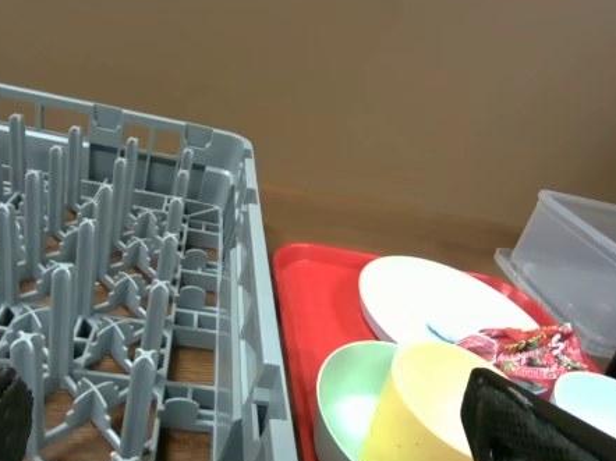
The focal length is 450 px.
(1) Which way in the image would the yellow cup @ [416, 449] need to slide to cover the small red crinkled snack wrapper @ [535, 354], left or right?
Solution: right
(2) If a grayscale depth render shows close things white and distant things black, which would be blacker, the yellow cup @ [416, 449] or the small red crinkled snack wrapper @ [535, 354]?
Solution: the small red crinkled snack wrapper
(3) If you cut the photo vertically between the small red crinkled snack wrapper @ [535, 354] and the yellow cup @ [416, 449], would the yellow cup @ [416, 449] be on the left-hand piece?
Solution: yes
